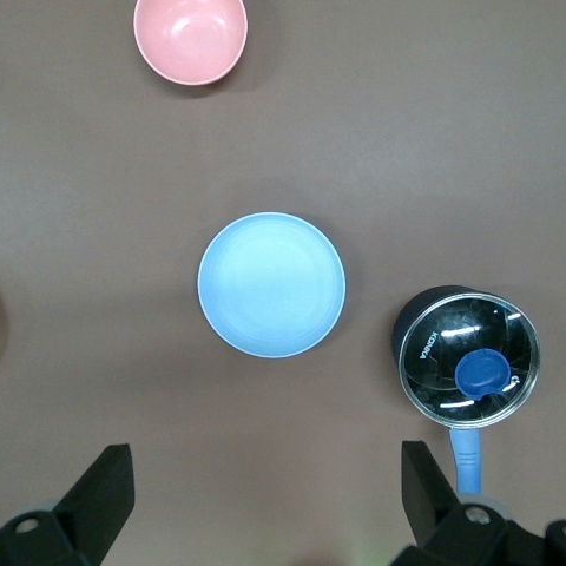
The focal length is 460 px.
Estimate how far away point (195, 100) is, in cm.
60.7
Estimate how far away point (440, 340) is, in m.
0.571
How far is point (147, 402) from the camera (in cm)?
67.4
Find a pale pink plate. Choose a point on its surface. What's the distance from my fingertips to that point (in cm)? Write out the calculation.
Where the fingertips would meet: pixel (267, 451), depth ≈ 16.4 cm
Pale pink plate: pixel (191, 40), depth ≈ 58.8 cm
Ahead = object depth - fingertip depth = 58.8 - 16.4 = 42.4 cm
Right of the fingertips ≈ -12.7 cm
Down from the fingertips ≈ -37.7 cm
Distance = √(ahead² + right² + down²) = √(42.4² + (-12.7)² + (-37.7)²) = 58.1 cm
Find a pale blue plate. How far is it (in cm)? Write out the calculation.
Location: (272, 288)
Edges: (198, 285), (344, 285)
Apparent size = 344 - 198 = 146 px
Real size ≈ 20.0 cm
Depth = focal length × real size / apparent size = 460 × 20.0 / 146 = 63.0 cm
